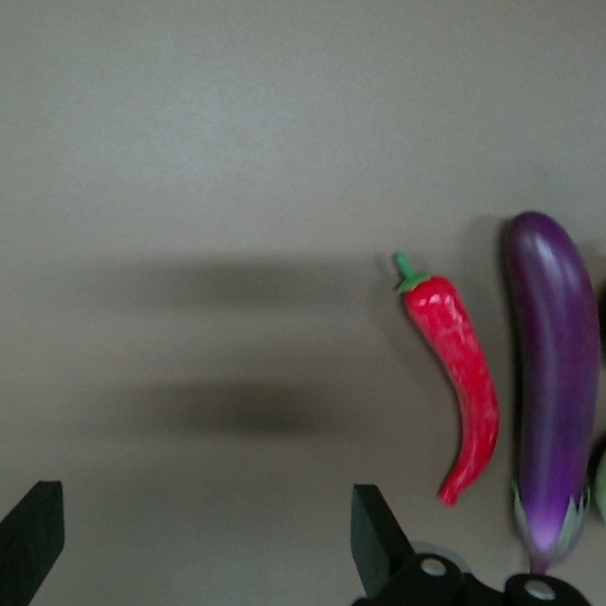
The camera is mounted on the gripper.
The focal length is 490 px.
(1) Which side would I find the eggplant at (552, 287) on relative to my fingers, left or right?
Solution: right
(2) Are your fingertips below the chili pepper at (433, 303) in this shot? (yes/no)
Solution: yes
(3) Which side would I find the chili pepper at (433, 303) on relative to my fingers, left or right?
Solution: right
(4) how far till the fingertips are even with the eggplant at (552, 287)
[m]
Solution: 0.110
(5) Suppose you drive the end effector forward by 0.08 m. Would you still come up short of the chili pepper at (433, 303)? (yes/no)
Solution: yes
